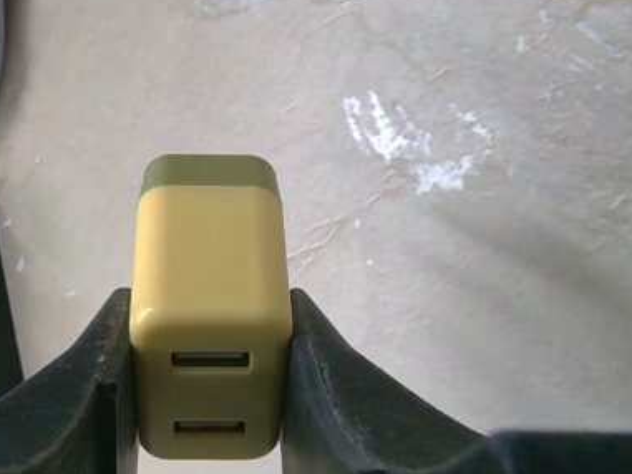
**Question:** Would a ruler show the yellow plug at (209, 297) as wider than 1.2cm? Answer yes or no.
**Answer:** yes

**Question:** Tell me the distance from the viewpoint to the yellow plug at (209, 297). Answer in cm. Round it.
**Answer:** 11cm

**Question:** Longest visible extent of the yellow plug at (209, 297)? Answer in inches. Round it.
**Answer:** 2in

